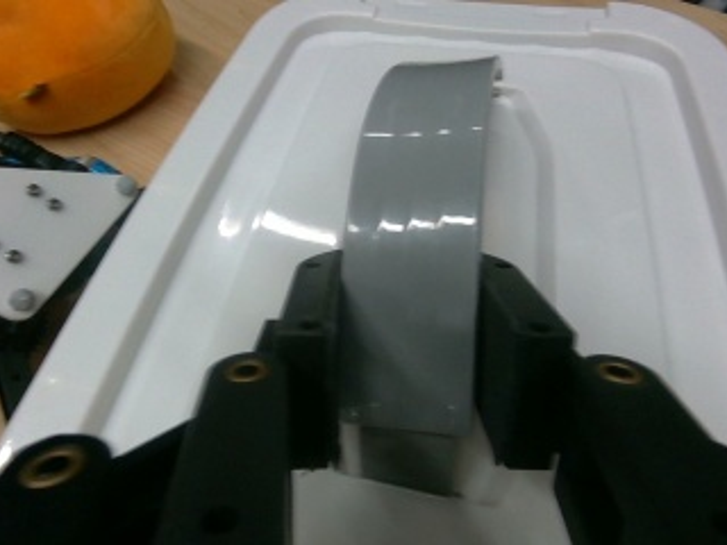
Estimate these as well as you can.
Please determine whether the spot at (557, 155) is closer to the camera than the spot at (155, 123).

yep

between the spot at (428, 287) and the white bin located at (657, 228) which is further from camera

white bin located at (657, 228)

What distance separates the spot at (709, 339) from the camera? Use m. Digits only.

0.13

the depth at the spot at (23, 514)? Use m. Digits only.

0.05

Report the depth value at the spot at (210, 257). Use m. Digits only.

0.16

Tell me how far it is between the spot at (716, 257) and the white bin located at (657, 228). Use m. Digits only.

0.02

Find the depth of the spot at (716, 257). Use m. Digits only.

0.15

